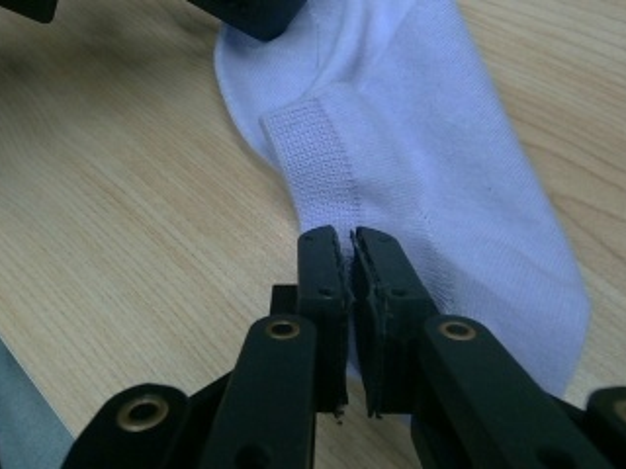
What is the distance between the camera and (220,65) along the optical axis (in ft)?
0.459

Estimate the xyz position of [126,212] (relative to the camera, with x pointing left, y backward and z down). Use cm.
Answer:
(5.8, -13.1, -0.7)

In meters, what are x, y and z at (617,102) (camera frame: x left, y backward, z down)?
(-0.089, -0.124, -0.038)

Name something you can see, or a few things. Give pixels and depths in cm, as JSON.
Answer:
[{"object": "sock", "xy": [439, 147], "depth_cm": 9.9}, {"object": "ribbed cuff", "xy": [313, 147], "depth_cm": 9.5}]

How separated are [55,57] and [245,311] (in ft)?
0.427

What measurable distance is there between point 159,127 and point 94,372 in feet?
0.259

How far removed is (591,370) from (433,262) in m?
0.044

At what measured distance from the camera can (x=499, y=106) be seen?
0.326 feet

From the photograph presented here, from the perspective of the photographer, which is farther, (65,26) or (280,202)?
(65,26)

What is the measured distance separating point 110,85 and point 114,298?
0.081m

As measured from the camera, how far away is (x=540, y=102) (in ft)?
0.417

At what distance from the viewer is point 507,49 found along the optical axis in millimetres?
136

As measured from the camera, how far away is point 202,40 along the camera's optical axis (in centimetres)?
15.5

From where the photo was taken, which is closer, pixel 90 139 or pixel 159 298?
pixel 159 298

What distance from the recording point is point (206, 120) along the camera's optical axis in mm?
141

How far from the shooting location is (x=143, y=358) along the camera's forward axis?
0.113 meters

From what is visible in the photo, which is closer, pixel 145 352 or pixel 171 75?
pixel 145 352

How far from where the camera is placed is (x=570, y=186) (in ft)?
0.382
